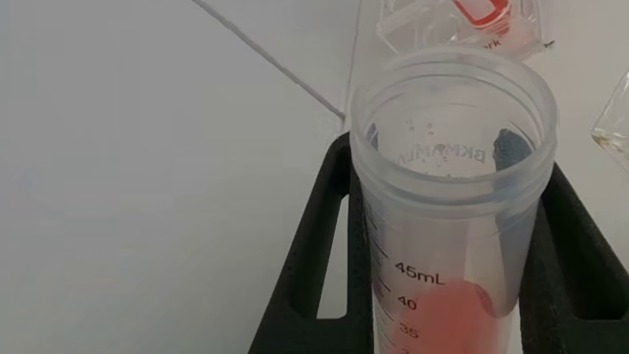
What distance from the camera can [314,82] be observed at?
0.467 m

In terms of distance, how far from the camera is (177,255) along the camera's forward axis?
32.6 centimetres

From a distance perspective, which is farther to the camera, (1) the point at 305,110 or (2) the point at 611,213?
(1) the point at 305,110

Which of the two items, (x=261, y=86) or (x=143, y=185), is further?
(x=261, y=86)

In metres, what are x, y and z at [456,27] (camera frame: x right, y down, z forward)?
(0.089, -0.093, 0.335)

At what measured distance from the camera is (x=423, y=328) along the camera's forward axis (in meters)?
0.108

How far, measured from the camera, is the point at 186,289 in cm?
32.3

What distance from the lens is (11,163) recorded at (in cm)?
28.0

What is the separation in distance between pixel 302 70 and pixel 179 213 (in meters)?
0.179

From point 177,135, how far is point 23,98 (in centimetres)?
8.5

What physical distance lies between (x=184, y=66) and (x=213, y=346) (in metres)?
0.178

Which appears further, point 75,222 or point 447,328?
point 75,222

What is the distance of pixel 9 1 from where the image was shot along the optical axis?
305 millimetres

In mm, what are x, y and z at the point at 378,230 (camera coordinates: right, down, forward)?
(12, 10, 100)

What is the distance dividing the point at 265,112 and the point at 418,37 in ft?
0.422

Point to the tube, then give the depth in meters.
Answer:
(450, 251), 0.093 meters

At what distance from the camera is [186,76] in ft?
1.224

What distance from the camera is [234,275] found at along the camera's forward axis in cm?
35.0
